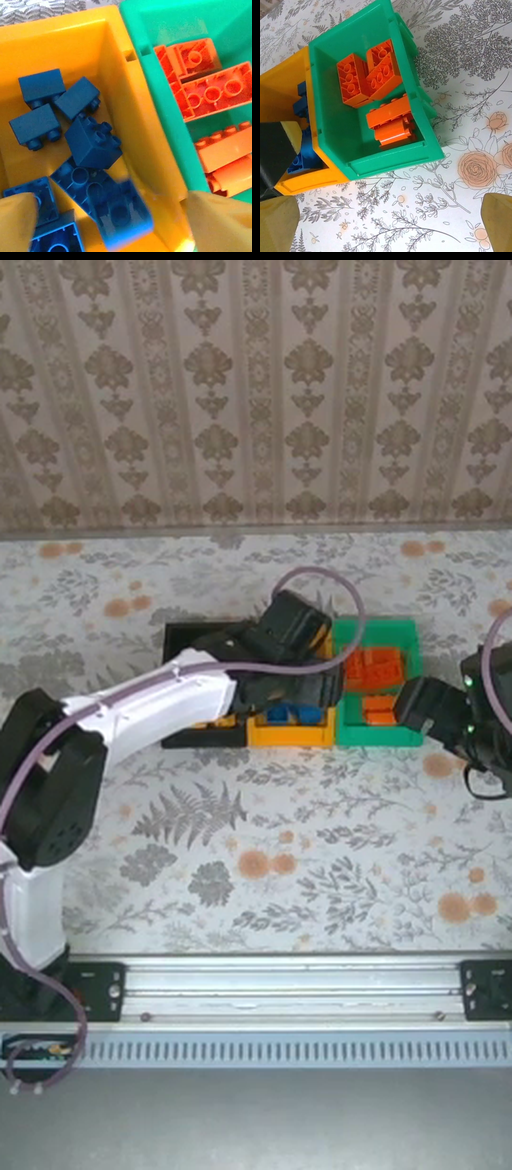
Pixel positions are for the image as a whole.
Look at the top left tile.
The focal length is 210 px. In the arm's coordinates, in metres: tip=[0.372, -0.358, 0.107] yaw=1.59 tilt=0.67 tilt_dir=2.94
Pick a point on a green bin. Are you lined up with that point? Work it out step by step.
Green bin: at (163, 21)
Going straight down, the gripper lands at: (96, 188)
Offset right in the image ~ 0.042 m
Offset up in the image ~ 0.113 m
Image right, in the arm's axes = (cos(yaw), sin(yaw)) = (cos(1.59), sin(1.59)) = (-0.019, 1.000)
Image up, in the arm's axes = (-sin(yaw), cos(yaw)) = (-1.000, -0.019)
Move = offset right * image right + offset up * image up = 0.042 * (-0.019, 1.000) + 0.113 * (-1.000, -0.019) = (-0.114, 0.040) m
Goal = tip + move = (0.372, -0.358) + (-0.114, 0.040) = (0.258, -0.318) m
Length of the move = sqrt((-0.114)**2 + 0.040**2) = 0.121 m
Lined up (within 0.02 m)? 0.121 >= 0.02, so no
